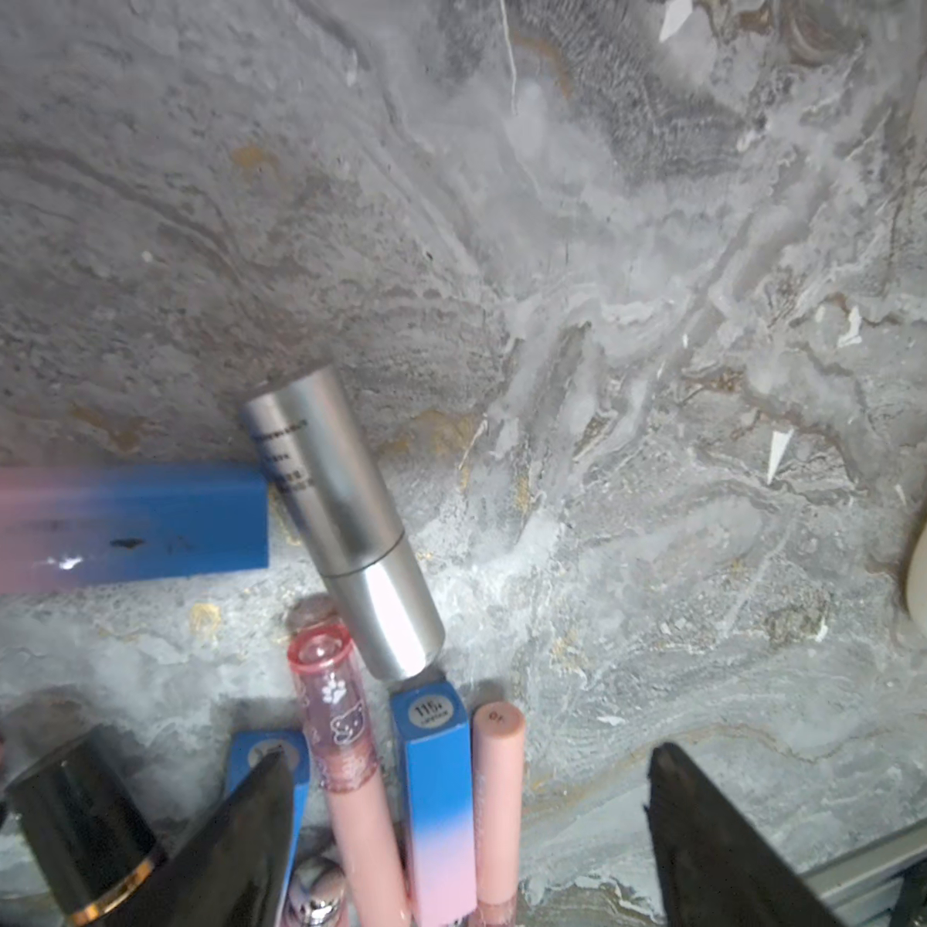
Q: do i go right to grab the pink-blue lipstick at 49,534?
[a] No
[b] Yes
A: a
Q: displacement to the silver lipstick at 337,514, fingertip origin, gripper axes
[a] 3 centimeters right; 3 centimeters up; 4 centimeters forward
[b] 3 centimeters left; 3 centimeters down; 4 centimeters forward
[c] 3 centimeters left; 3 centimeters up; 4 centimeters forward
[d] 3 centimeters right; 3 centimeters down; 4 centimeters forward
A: c
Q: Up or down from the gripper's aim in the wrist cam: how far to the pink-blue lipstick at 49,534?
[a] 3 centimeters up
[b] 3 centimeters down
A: a
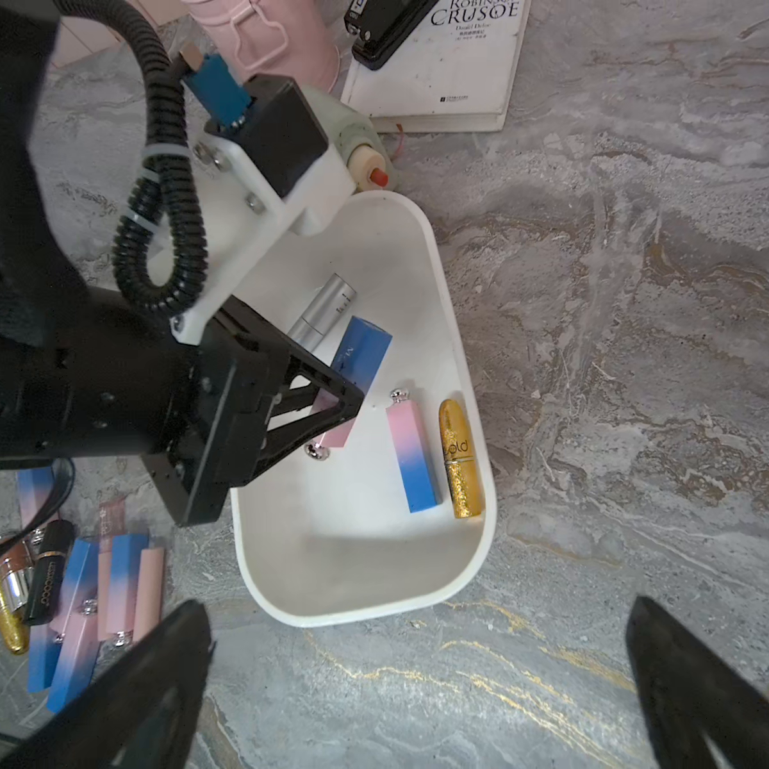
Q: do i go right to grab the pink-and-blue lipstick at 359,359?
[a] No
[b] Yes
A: a
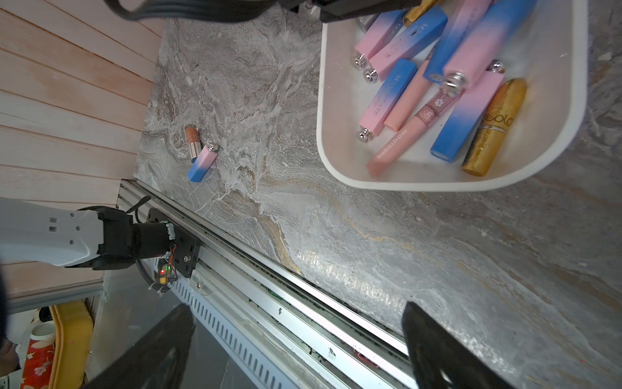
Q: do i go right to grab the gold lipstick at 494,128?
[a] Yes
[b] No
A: a
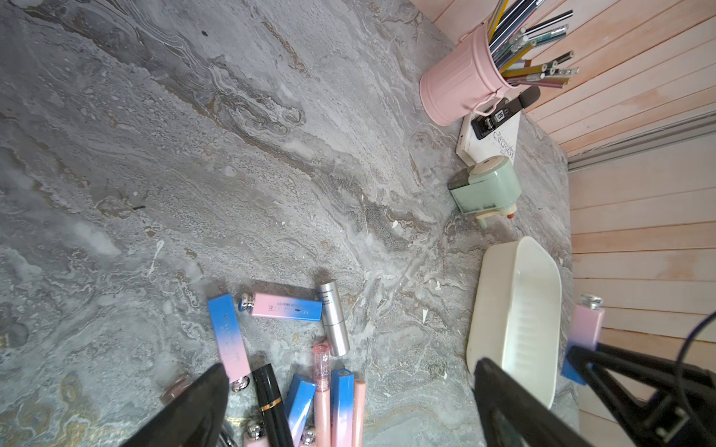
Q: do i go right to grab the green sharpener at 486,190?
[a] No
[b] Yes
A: b
